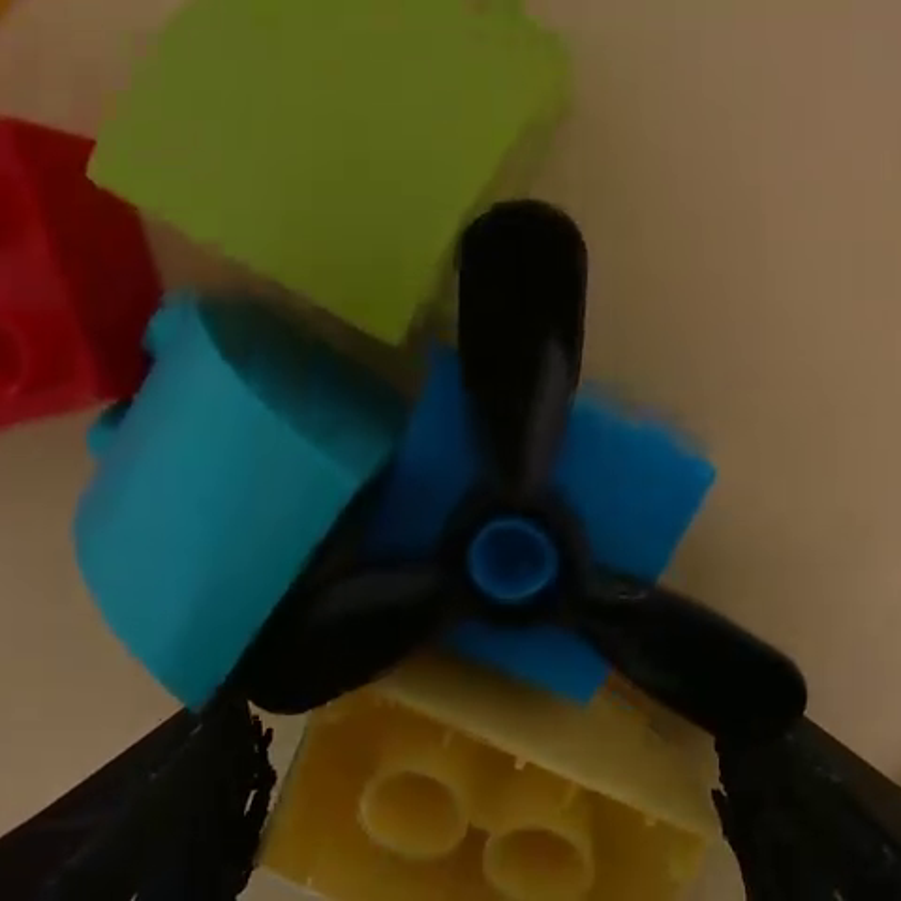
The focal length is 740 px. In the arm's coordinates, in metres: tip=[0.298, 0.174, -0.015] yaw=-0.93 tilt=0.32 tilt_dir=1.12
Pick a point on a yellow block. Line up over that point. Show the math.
Yellow block: at (473, 770)
Where the gripper would land: (481, 723)
Offset right in the picture ≈ 0.001 m
Offset up in the picture ≈ 0.001 m
Picture right, in the arm's axes = (cos(yaw), sin(yaw)) = (cos(-0.93), sin(-0.93)) = (0.598, -0.802)
Picture up, in the arm's axes = (-sin(yaw), cos(yaw)) = (0.802, 0.598)
Move = offset right × picture right + offset up × picture up = 0.001 × (0.598, -0.802) + 0.001 × (0.802, 0.598) = (0.001, 0.000) m
New position = tip + move = (0.298, 0.174) + (0.001, 0.000) = (0.299, 0.174) m
Distance to move = √(0.001² + 0.000²) = 0.001 m
Already lined up (within 0.02 m)? 0.001 < 0.02, so yes
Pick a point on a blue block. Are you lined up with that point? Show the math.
Blue block: at (641, 487)
Where the gripper would land: (481, 723)
Offset right in the picture ≈ 0.019 m
Offset up in the picture ≈ 0.033 m
Picture right, in the arm's axes = (cos(yaw), sin(yaw)) = (cos(-0.93), sin(-0.93)) = (0.598, -0.802)
Picture up, in the arm's axes = (-sin(yaw), cos(yaw)) = (0.802, 0.598)
Move = offset right × picture right + offset up × picture up = 0.019 × (0.598, -0.802) + 0.033 × (0.802, 0.598) = (0.038, 0.004) m
New position = tip + move = (0.298, 0.174) + (0.038, 0.004) = (0.336, 0.178) m
Distance to move = √(0.038² + 0.004²) = 0.038 m
Lined up (within 0.02 m)? 0.038 ≥ 0.02, so no
